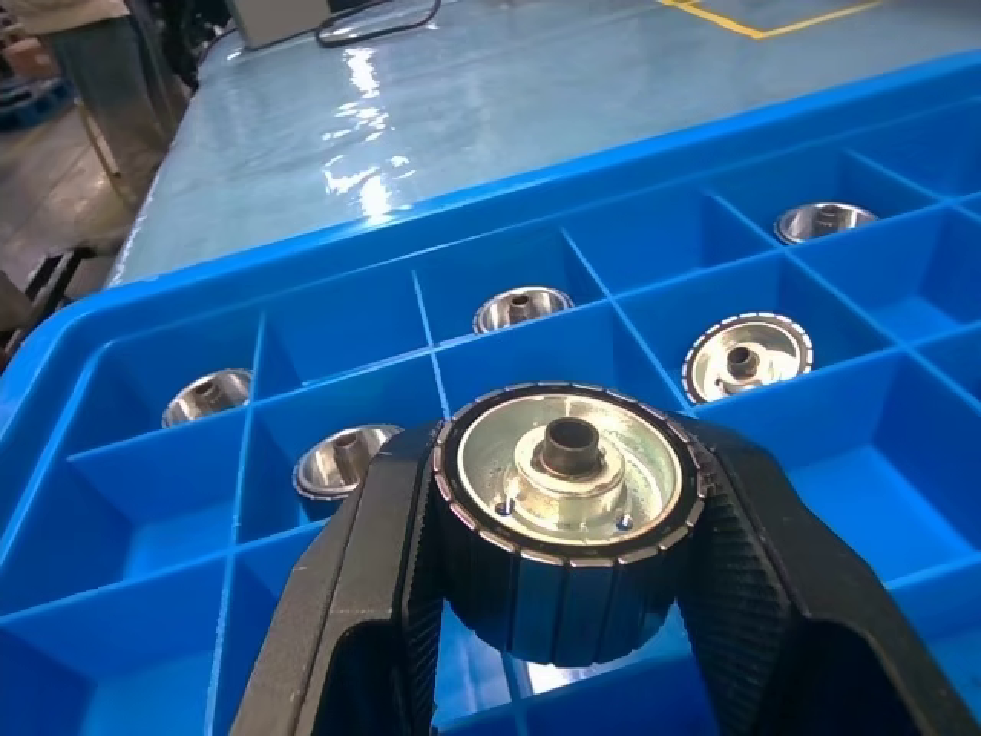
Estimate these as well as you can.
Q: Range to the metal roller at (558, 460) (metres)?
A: Approximately 0.075 m.
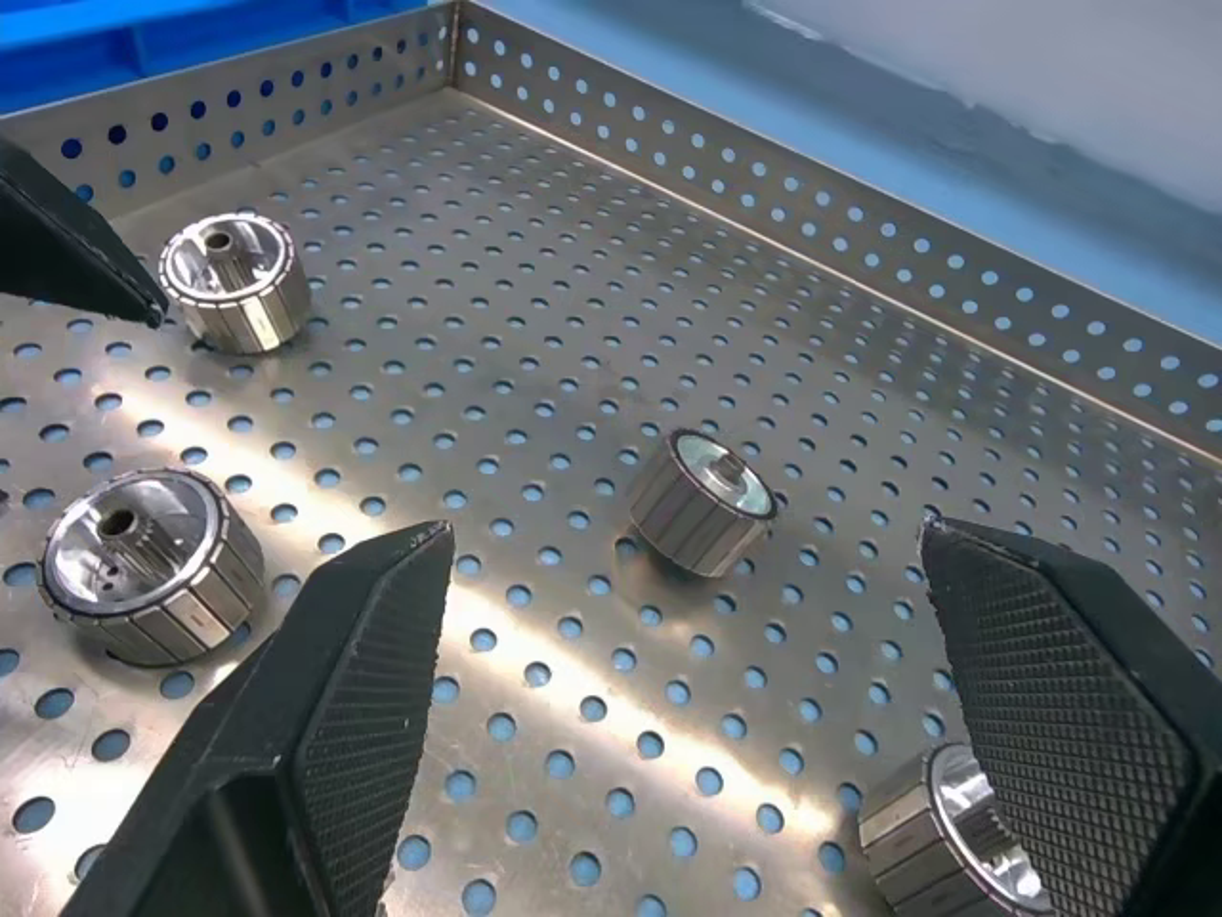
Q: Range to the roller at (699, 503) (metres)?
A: Approximately 0.204 m.
